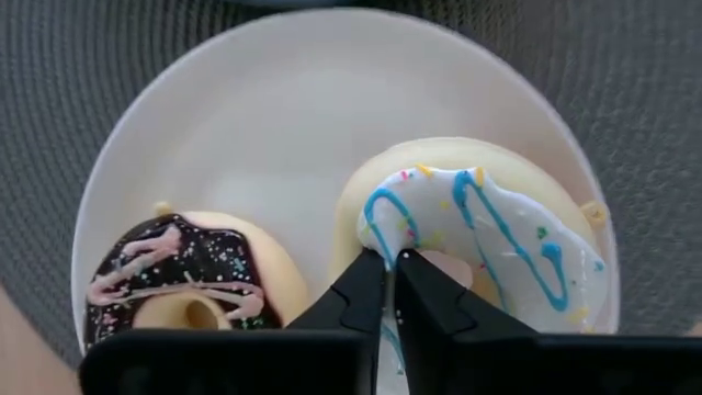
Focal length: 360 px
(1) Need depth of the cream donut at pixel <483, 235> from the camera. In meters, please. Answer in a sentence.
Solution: Relative to the camera, the cream donut at pixel <483, 235> sits at a depth of 0.103 meters.
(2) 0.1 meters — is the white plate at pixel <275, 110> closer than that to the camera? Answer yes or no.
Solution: No
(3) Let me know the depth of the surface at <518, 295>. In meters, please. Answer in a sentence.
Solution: The camera is separated from the surface at <518, 295> by 0.105 meters.
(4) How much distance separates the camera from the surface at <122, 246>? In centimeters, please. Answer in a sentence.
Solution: In camera coordinates, the surface at <122, 246> has a depth of 12.1 centimeters.
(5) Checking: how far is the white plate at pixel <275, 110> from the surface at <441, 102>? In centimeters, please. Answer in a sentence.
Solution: The segment joining the white plate at pixel <275, 110> and the surface at <441, 102> has a length of 6.3 centimeters.
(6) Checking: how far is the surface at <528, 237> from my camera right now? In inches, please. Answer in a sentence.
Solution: The surface at <528, 237> has a depth from the camera of 4.0 inches.
